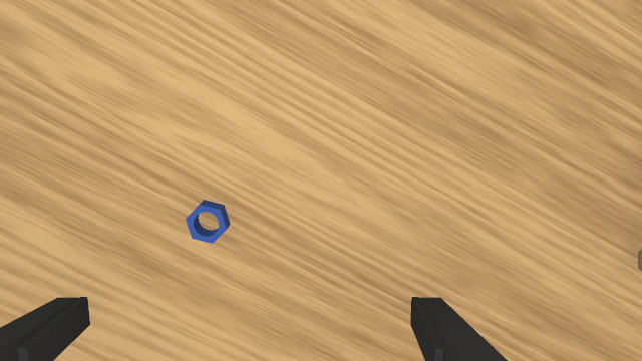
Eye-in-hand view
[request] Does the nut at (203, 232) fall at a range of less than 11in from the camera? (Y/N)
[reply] Y.
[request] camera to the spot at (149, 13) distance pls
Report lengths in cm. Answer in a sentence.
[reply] The camera sees the spot at (149, 13) at a depth of 11.2cm.
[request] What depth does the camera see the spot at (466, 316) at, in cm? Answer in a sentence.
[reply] The camera sees the spot at (466, 316) at a depth of 13.0cm.
